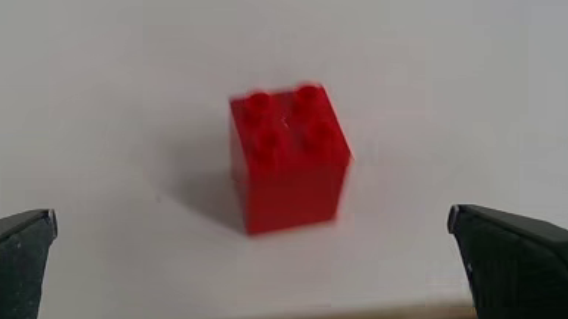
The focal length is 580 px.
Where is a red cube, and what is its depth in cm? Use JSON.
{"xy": [289, 156], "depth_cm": 16.3}
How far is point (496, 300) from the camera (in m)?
0.088
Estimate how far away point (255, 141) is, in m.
0.162
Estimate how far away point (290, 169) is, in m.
0.161
